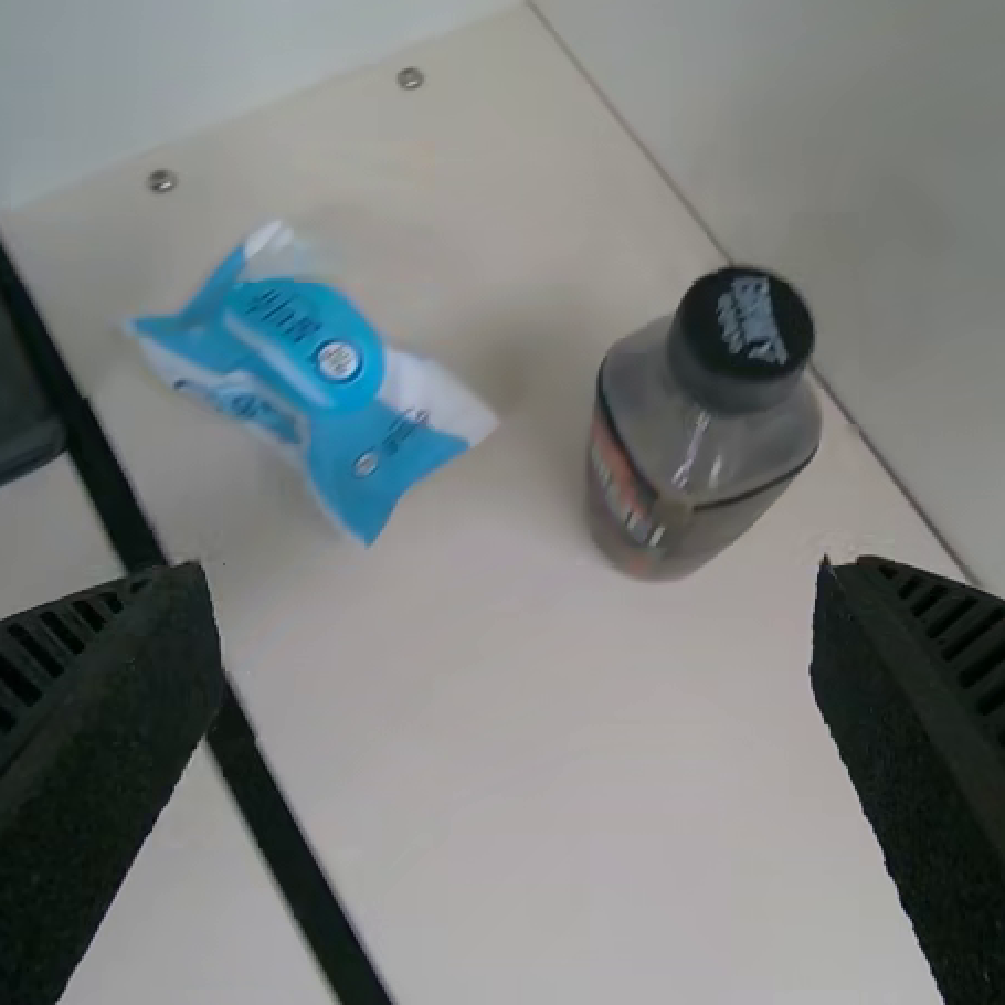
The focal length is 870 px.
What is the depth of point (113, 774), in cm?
8.7
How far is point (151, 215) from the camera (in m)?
0.424
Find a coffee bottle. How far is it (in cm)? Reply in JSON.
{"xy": [699, 429], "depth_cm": 25.9}
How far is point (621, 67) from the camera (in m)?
0.438
